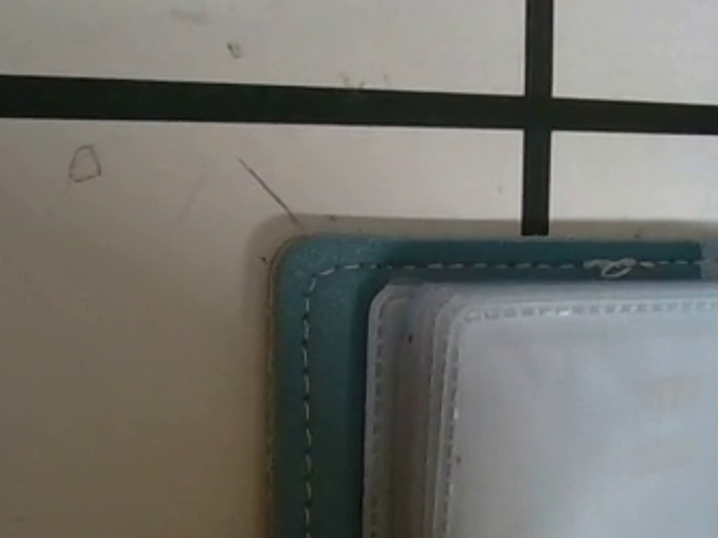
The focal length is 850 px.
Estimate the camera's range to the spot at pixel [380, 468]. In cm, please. 9.3 cm.
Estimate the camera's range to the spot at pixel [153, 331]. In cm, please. 8.8 cm.
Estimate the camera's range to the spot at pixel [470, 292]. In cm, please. 9.0 cm.
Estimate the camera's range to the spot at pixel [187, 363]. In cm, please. 9.0 cm.
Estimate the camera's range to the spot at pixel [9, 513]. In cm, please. 8.5 cm.
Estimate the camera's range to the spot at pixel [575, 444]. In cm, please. 9.6 cm.
